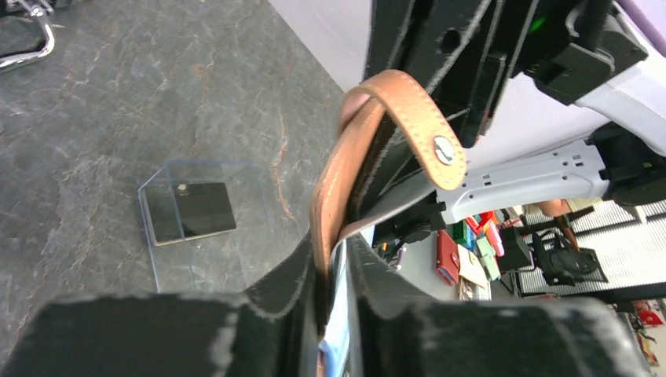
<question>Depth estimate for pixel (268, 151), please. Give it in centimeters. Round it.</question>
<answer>Close to 47 cm.</answer>
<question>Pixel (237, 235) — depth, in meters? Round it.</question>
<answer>It's roughly 0.38 m from the lens.</answer>
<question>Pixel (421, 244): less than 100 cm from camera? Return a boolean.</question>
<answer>True</answer>
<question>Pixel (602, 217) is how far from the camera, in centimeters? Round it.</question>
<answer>I'd estimate 363 cm.</answer>
